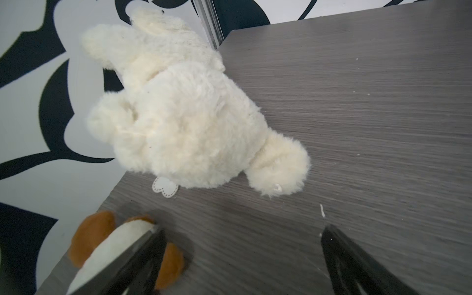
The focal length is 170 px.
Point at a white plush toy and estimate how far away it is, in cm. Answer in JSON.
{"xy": [184, 128], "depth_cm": 10.6}
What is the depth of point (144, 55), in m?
0.162
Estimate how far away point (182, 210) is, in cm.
17.1
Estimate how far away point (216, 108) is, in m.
0.116
